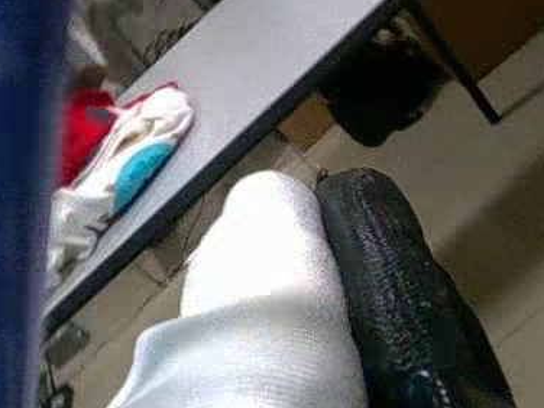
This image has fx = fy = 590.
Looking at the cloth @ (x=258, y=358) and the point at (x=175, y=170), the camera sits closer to the cloth @ (x=258, y=358).
